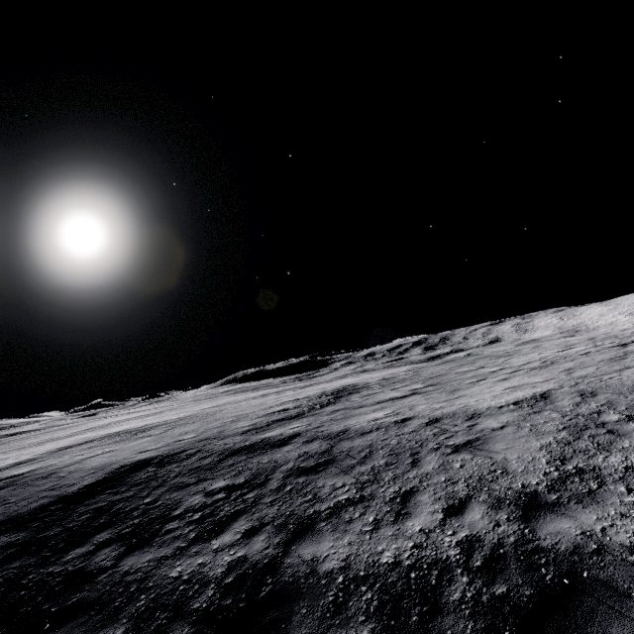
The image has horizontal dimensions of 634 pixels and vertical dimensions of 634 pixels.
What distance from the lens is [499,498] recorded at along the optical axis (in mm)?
5621

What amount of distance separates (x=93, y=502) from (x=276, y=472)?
21.1 ft

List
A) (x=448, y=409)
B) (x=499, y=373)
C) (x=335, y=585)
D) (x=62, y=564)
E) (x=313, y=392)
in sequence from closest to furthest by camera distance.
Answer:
(x=335, y=585)
(x=62, y=564)
(x=448, y=409)
(x=499, y=373)
(x=313, y=392)

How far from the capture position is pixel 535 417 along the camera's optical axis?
8.20 metres

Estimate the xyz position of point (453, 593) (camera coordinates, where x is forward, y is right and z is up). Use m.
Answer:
(4.22, 1.81, -3.68)

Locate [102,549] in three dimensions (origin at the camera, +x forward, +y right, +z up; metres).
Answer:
(7.60, -5.14, -5.57)

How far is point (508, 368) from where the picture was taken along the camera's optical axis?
635 inches

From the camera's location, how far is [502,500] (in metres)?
5.55

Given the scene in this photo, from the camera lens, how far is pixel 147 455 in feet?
45.7

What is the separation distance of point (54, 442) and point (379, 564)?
34.1 m

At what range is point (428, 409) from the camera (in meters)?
11.0

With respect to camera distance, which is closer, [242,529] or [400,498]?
[400,498]

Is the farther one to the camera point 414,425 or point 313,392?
point 313,392

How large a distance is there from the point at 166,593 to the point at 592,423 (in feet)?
30.9

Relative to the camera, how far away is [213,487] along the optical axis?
364 inches

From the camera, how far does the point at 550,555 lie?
4.29 meters

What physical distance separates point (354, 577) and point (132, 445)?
656 inches

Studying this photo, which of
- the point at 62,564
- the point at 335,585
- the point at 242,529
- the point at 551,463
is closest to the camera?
the point at 335,585

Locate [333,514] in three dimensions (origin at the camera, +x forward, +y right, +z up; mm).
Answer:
(6555, 338, -4086)

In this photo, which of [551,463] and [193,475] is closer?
[551,463]

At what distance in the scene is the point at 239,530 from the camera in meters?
6.89

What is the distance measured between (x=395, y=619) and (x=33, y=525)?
1160 centimetres

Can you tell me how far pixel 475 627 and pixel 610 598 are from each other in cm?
157
